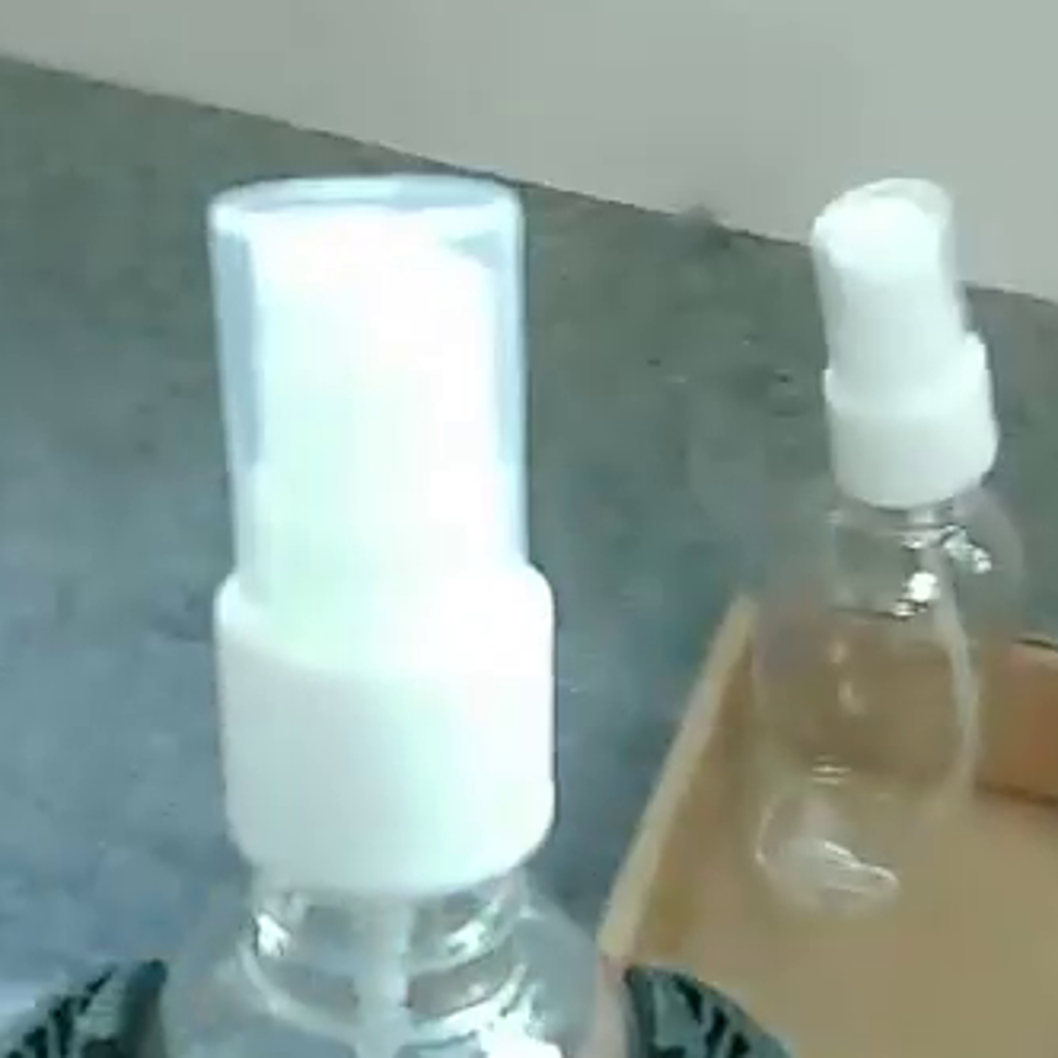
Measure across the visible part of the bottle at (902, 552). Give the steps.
Actual span ≈ 3.7 cm
Endpoints: (784, 535), (1021, 569)
Apparent span = √((1021 - 784)² + (569 - 535)²) = 239 px
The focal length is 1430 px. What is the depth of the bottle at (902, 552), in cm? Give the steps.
Distance = focal length · actual span / apparent span = 1430 · 3.7 / 239 = 22.1 cm
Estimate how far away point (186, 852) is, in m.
0.32
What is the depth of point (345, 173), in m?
0.47
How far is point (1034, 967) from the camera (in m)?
0.28
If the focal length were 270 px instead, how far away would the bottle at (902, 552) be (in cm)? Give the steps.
Distance = focal length · actual span / apparent span = 270 · 3.7 / 239 = 4.2 cm
